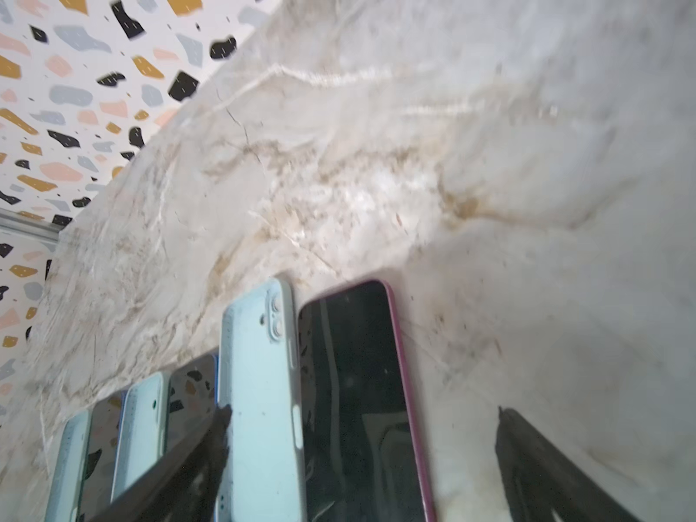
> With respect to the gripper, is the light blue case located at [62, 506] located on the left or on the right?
Left
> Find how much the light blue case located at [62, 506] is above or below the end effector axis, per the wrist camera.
27.6 centimetres down
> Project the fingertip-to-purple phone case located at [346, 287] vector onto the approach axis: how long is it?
10.7 centimetres
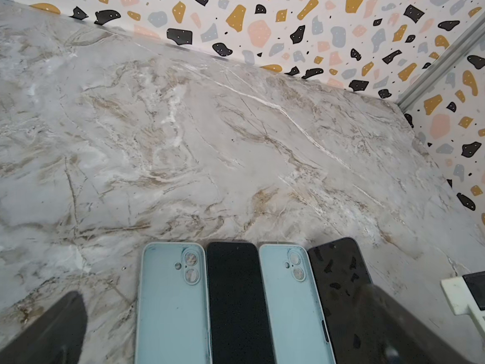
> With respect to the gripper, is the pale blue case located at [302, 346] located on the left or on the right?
Right
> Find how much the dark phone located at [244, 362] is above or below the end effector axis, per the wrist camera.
22.7 centimetres down
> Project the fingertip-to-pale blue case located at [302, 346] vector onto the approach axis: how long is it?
13.1 centimetres
